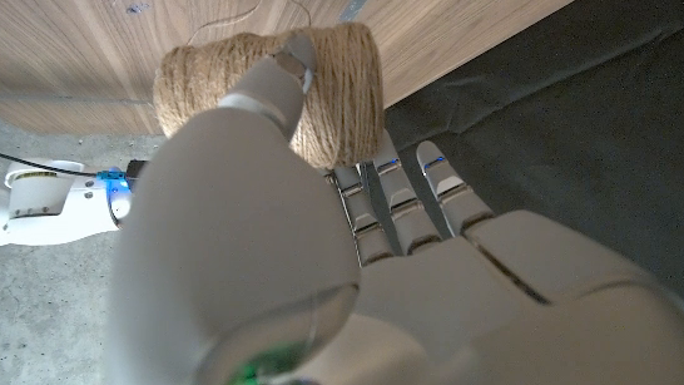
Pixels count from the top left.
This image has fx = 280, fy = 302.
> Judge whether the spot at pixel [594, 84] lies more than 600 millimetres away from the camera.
no
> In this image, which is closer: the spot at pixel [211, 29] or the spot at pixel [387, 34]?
the spot at pixel [211, 29]
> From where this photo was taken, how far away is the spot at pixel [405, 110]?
666 millimetres
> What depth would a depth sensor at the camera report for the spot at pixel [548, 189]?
391 millimetres
